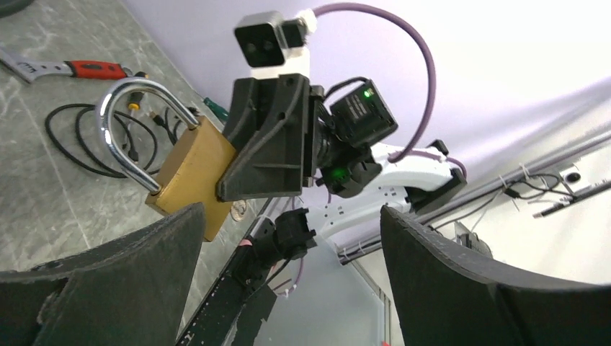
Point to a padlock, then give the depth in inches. (189, 173), 7.1 inches
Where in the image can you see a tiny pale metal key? can't see any tiny pale metal key
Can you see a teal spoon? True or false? false
